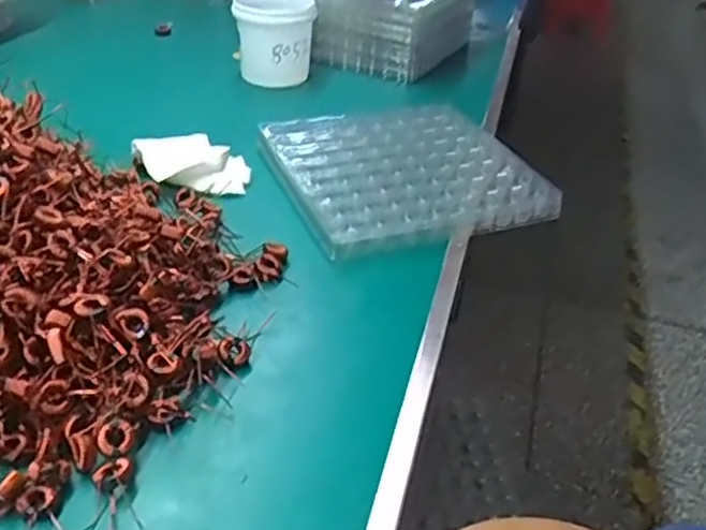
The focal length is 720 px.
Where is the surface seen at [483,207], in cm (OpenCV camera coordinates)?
(14.9, -6.6, 82.8)

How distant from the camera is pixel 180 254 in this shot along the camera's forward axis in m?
0.647

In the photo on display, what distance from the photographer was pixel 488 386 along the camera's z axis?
1503 mm

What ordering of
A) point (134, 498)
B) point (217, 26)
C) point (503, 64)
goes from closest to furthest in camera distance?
point (134, 498)
point (503, 64)
point (217, 26)

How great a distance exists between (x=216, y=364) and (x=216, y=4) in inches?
39.04

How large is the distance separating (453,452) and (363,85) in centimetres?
63.7

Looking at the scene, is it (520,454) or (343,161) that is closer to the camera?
(343,161)

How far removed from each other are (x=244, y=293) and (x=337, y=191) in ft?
0.632

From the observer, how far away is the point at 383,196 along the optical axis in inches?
32.80

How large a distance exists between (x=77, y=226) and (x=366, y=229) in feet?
0.967

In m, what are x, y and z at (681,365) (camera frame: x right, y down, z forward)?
(0.799, 0.244, 1.762)

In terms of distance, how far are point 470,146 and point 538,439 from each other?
0.784 meters

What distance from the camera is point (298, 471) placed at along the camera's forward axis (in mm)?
561

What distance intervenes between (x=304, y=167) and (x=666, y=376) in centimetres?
124.1

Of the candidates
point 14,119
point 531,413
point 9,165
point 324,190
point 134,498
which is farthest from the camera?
point 531,413

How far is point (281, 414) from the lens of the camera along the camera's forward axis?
22.93 inches

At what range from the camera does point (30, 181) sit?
0.640 m

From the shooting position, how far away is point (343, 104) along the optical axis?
120.4 centimetres

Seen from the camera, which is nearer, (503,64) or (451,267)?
(451,267)

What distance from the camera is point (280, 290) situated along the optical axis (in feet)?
2.268

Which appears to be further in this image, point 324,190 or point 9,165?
point 324,190

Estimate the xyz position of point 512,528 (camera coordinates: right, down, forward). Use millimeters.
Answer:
(88, 146, 402)

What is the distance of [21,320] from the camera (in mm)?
544
